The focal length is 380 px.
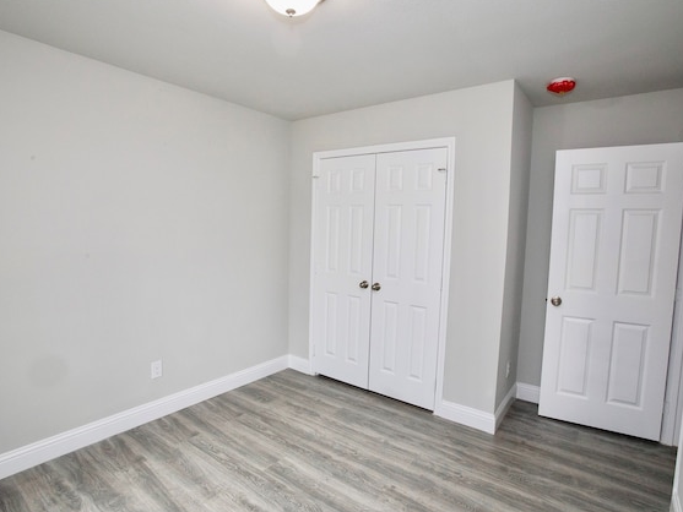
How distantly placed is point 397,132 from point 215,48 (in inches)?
57.9

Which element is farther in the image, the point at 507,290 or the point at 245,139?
the point at 245,139

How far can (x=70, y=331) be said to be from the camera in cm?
235

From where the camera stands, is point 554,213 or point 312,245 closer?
point 554,213

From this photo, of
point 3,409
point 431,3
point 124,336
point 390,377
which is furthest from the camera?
point 390,377

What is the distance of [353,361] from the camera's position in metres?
3.40

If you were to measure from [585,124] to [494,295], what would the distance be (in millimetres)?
1545

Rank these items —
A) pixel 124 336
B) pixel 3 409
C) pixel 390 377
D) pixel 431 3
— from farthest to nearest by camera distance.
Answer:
pixel 390 377, pixel 124 336, pixel 3 409, pixel 431 3

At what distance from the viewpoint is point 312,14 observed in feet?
5.83

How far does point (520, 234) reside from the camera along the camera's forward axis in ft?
9.81

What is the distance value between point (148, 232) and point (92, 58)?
44.2 inches

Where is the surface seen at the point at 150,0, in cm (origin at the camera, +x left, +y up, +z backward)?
(87, 116, -172)

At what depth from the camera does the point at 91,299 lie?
242 centimetres

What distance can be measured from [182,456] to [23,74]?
94.7 inches

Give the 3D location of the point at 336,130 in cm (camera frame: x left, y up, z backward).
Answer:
(4, 113, -338)

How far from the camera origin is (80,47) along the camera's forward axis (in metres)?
2.19

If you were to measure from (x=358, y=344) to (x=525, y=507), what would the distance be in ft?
5.57

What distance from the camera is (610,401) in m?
2.71

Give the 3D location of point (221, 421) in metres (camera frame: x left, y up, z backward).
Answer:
(0.89, -1.23, -2.79)

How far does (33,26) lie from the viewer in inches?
77.5

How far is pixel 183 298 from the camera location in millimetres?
2935

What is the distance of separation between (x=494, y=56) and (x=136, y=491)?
124 inches

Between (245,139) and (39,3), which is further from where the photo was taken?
(245,139)
